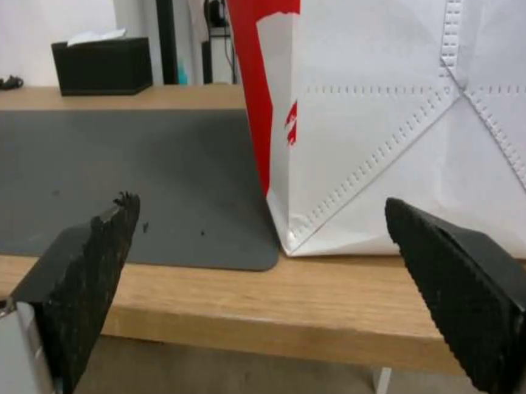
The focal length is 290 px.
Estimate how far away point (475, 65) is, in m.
0.202
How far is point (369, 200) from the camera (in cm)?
23.8
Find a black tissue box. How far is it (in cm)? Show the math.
Position in the image: (114, 67)
Endpoints: (56, 70), (150, 65)
Size in the image = √((150 − 56)² + (70 − 65)²) = 94 px
Actual size ≈ 22.7 cm
Depth = focal length × actual size ÷ size in the image = 290 × 22.7 ÷ 94 = 70.0 cm
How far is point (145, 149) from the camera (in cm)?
44.7
